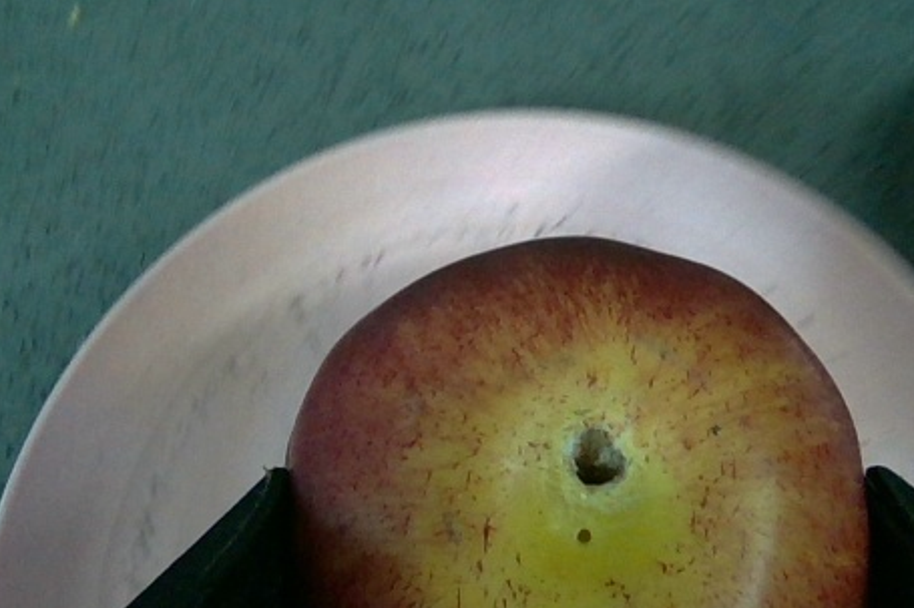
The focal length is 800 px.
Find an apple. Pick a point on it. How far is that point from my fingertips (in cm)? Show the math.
Where the fingertips would meet: pixel (564, 500), depth ≈ 10.2 cm
Apple: pixel (573, 460), depth ≈ 8.1 cm
Ahead = object depth - fingertip depth = 8.1 - 10.2 = -2.1 cm
Right of the fingertips ≈ -0.1 cm
Down from the fingertips ≈ -0.8 cm
Distance = √(ahead² + right² + down²) = √((-2.1)² + (-0.1)² + (-0.8)²) = 2.2 cm
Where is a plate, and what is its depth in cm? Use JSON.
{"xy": [167, 414], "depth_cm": 20.6}
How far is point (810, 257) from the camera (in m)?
0.188
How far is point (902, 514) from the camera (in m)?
0.089
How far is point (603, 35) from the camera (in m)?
0.256
